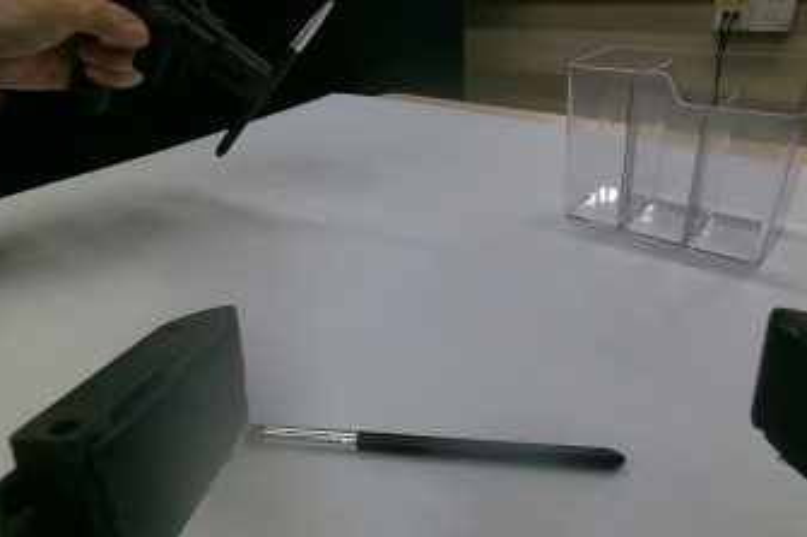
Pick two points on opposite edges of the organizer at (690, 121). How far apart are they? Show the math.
Physical size ≈ 11.9 cm
Edge pixels: (686, 247), (700, 52)
Size in pixels = √((700 − 686)² + (247 − 52)²) = 196 px
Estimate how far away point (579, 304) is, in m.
0.28
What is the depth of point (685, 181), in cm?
29.6
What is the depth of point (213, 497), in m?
0.20
